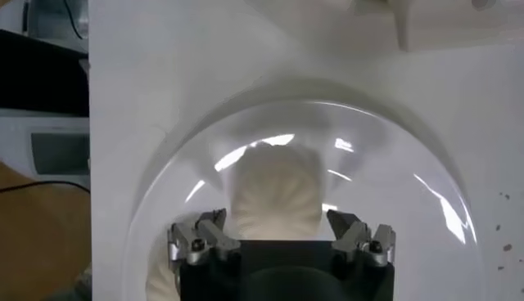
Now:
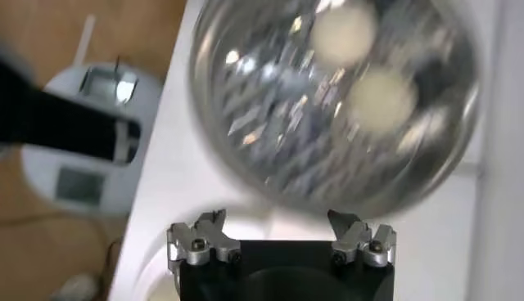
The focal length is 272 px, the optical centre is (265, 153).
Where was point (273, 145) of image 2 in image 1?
out of view
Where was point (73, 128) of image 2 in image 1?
[17, 72]
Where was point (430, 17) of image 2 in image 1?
out of view
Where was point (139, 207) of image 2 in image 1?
[101, 122]
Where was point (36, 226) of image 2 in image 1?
[37, 212]
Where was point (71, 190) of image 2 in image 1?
[54, 161]
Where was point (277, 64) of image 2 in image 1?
out of view
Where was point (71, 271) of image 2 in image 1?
[90, 253]
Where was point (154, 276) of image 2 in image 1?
[154, 232]
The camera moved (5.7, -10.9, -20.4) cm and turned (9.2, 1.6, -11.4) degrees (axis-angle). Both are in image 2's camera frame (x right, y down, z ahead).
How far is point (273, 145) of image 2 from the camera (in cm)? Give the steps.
Same point in image 1: out of view, so can't triangulate
Depth ≈ 32.9 cm
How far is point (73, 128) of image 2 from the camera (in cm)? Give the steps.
Same point in image 1: (17, 72)
Lens distortion: small
With the camera's turn undone = (17, 72) rotated by (-9.2, -1.6, 11.4) degrees = (32, 70)
Shift in y = 70 − 128 = -58 px
Pixels from centre = 70 − 153 = -83 px
Depth = (focal length × move down − pixels from centre × move ahead) / shift = (272 × (-10.9) − (-83) × (-20.4)) / (-58) = (-2964.8 − 1693.2) / (-58) = -4658 / (-58) = 80.3 cm
